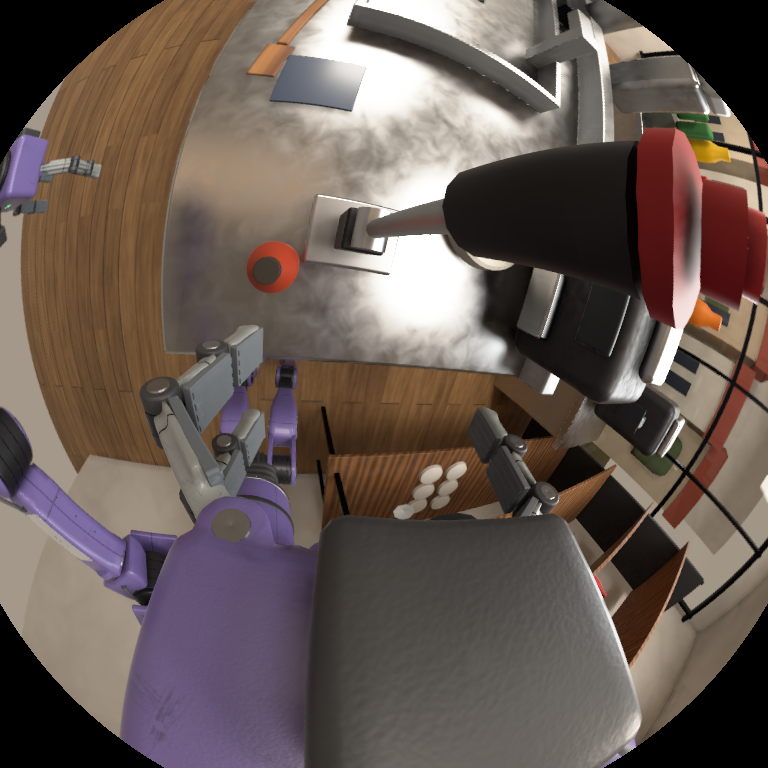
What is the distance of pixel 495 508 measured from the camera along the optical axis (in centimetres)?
203.0

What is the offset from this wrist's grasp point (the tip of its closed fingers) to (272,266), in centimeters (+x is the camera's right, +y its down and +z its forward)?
(-13.6, -16.4, 14.7)

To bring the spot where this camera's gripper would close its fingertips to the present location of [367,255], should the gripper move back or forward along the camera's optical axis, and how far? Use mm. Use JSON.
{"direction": "forward", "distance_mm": 322}

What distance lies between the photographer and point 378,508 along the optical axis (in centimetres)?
150.3

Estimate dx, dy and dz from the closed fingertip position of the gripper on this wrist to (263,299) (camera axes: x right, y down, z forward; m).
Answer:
(-0.249, -0.192, 0.356)

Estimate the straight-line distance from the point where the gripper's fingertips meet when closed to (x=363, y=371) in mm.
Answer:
1581

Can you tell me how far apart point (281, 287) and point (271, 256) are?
5.5 centimetres

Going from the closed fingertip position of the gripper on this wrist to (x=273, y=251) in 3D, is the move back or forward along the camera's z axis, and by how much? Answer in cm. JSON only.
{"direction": "forward", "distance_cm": 17.2}

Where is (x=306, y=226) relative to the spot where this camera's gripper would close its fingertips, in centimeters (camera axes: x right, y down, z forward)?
(-15.1, -33.4, 31.0)

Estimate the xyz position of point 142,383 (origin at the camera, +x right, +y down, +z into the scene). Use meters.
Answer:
(-1.605, -0.003, 1.259)

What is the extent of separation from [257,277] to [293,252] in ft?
0.279

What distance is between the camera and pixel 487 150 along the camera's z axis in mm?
455

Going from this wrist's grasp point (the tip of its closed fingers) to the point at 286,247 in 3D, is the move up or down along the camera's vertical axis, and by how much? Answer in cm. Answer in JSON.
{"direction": "up", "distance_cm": 21.5}

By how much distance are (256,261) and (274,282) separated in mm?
42

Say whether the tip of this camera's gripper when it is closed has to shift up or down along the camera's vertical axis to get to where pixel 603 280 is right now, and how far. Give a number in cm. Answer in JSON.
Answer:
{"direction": "up", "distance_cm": 4.6}

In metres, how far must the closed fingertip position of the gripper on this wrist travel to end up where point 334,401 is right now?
1.653

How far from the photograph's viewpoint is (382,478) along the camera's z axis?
1369mm

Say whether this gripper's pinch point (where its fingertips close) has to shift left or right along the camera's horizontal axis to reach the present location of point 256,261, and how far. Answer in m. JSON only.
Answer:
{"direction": "left", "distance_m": 0.174}

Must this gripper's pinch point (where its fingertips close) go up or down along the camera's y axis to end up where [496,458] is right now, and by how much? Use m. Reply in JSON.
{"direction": "down", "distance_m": 0.026}

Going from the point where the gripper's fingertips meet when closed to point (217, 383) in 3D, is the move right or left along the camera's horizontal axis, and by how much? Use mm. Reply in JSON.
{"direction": "left", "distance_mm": 55}
